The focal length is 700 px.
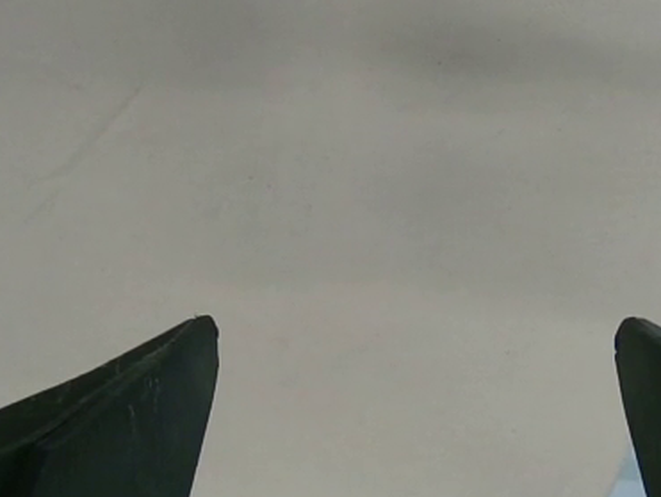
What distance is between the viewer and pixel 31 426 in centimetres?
9.2

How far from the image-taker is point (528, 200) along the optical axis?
0.748 feet

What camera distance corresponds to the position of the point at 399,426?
0.960 ft

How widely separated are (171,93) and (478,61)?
9.4cm

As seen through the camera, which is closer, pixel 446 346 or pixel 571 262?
pixel 571 262

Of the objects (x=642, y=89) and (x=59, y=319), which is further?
(x=59, y=319)

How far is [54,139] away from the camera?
23.7cm

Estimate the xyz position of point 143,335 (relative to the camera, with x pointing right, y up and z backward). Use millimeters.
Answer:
(-71, -33, -279)

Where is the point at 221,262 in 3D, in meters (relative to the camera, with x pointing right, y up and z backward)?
(-0.038, -0.005, -0.256)

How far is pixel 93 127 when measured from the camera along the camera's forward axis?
233mm

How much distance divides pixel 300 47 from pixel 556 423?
183mm

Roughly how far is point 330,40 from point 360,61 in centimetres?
1.1

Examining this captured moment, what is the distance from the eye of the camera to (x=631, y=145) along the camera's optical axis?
0.700 feet

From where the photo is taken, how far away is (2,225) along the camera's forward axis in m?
0.259

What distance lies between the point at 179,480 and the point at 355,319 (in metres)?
0.139

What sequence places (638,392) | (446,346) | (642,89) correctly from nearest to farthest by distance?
(638,392), (642,89), (446,346)

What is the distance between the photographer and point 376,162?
8.94 inches

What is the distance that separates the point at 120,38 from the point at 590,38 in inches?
5.45

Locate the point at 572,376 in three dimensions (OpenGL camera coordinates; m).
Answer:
(0.096, -0.051, -0.269)

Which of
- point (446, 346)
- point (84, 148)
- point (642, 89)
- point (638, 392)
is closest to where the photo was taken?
point (638, 392)

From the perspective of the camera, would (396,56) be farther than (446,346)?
No

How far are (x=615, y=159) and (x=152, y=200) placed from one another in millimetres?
154

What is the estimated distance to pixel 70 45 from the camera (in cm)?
21.9
